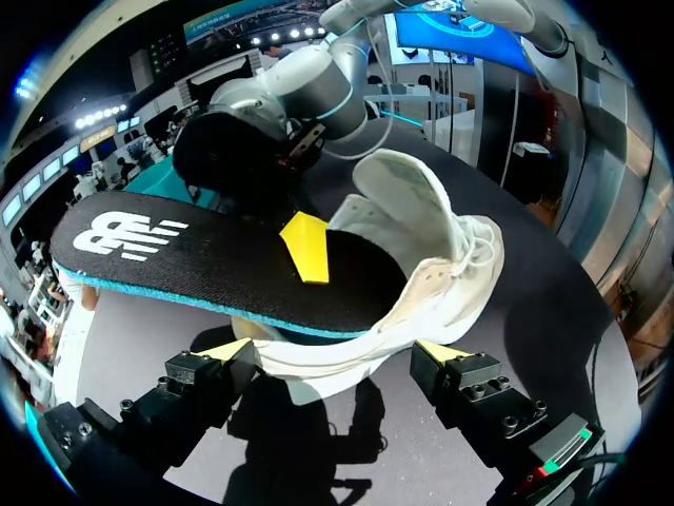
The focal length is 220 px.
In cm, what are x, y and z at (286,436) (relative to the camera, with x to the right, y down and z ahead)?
(-4.1, 15.5, 14.5)

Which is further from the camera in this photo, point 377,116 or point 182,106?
point 182,106

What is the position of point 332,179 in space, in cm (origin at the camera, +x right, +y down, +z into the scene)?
(-0.5, -16.6, 45.2)

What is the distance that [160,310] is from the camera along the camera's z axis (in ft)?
0.859

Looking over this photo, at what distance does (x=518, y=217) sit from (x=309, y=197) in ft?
1.307

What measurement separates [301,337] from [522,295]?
26.2cm

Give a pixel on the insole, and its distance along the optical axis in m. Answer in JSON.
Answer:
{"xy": [212, 258], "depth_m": 0.081}

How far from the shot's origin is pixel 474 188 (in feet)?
1.216

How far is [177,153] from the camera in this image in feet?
0.397

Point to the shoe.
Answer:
(421, 221)

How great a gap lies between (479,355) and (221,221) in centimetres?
13.0

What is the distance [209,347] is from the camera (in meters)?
0.215

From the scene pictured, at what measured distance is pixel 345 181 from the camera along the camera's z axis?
0.435m

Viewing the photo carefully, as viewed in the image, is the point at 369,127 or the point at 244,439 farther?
the point at 369,127

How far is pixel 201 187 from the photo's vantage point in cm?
15.5

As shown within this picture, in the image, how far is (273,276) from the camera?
4.02 inches

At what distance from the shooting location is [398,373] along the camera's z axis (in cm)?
17.6

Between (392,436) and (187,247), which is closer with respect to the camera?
(187,247)

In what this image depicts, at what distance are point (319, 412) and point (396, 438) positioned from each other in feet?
0.231
